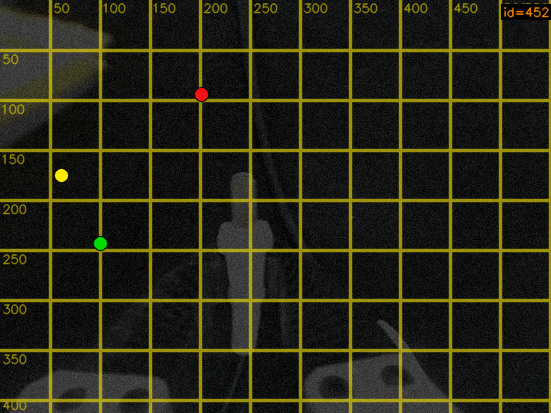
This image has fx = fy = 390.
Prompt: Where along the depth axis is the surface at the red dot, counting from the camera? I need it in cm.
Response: ~11.5 cm

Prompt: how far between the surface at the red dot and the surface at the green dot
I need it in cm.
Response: ~5.5 cm

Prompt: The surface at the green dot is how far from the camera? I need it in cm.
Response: ~12.0 cm

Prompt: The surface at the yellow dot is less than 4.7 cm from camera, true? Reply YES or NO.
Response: NO

